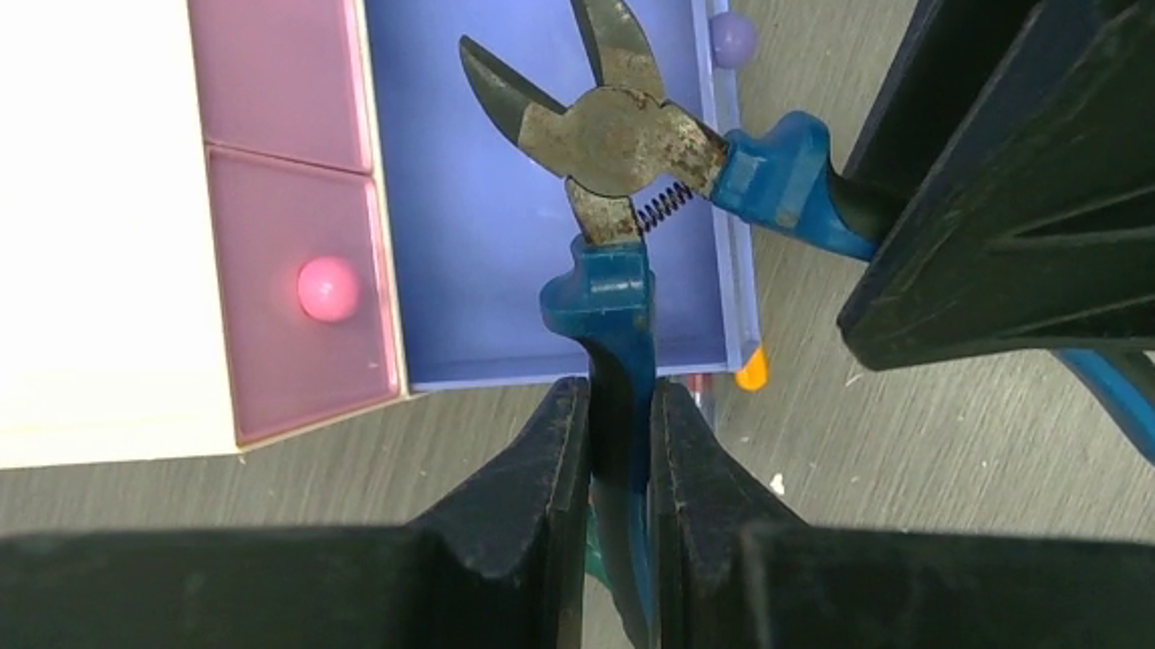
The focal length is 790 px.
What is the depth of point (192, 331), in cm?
19.0
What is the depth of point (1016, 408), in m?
0.36
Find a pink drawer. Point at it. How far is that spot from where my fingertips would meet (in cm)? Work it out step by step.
Where the fingertips would meet: pixel (611, 393), depth ≈ 14.9 cm
Pink drawer: pixel (297, 228), depth ≈ 22.4 cm
Forward = object depth - fingertip depth = 22.4 - 14.9 = 7.5 cm
Right of the fingertips ≈ -9.0 cm
Down from the fingertips ≈ -3.8 cm
Total distance = √(forward² + right² + down²) = √(7.5² + (-9.0)² + (-3.8)²) = 12.3 cm
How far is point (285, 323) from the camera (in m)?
0.21
